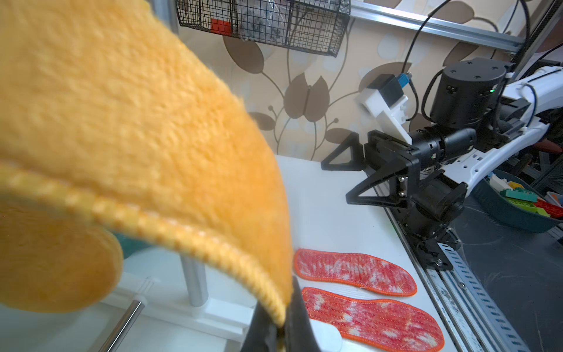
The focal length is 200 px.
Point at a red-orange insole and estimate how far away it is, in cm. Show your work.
Position in the image: (362, 270)
Edge pixels: (353, 285), (359, 253)
Apparent size = √((359 - 353)² + (285 - 253)²) = 33 px
Physical size ≈ 6.4 cm
Distance = focal length × physical size / apparent size = 200 × 6.4 / 33 = 38.8 cm
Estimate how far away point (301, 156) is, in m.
0.768
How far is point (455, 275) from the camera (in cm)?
42.0
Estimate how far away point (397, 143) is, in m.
0.268
